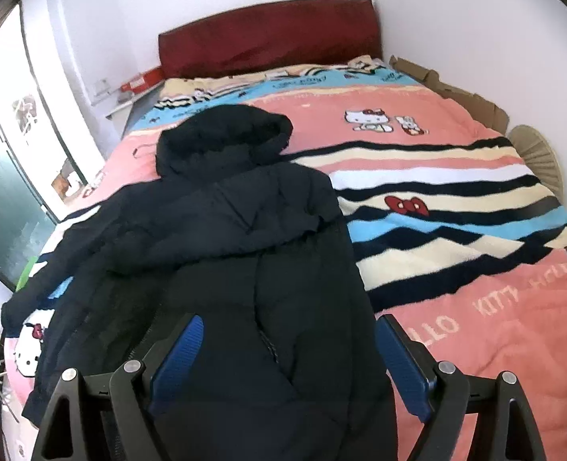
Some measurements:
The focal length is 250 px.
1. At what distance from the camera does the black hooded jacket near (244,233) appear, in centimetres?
I'd say 33.8 centimetres.
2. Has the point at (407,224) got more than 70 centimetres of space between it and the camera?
No.
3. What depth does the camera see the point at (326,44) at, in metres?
About 1.244 metres from the camera.
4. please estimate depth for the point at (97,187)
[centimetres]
It's about 67.8 centimetres away.
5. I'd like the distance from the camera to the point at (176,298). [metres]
Somewhere near 0.276 metres.
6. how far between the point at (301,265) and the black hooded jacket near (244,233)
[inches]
I get 3.9 inches.
